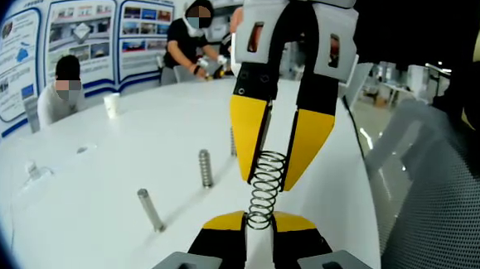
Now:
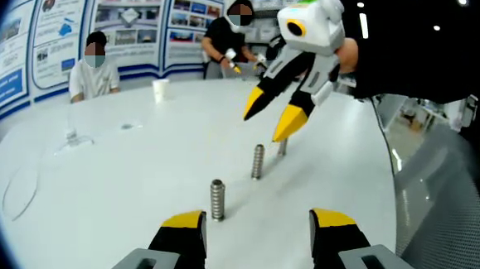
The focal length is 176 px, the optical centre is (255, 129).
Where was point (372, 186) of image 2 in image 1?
[340, 174]
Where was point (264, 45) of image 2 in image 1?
[217, 43]
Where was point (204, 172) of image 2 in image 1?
[155, 188]
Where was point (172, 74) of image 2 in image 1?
[128, 85]
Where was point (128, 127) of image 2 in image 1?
[83, 151]
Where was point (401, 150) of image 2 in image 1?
[369, 128]
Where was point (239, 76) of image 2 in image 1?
[193, 78]
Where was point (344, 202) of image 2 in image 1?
[310, 197]
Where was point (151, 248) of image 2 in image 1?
on the gripper
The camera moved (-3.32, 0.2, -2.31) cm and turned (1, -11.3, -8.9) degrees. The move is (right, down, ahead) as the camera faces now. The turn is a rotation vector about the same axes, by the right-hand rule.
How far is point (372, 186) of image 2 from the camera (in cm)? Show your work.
In image 1: (340, 174)
Lens distortion: too large to triangulate
Estimated depth ≈ 26.8 cm
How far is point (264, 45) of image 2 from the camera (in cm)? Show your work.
In image 1: (217, 43)
Lens distortion: too large to triangulate
Estimated depth ≈ 263.9 cm
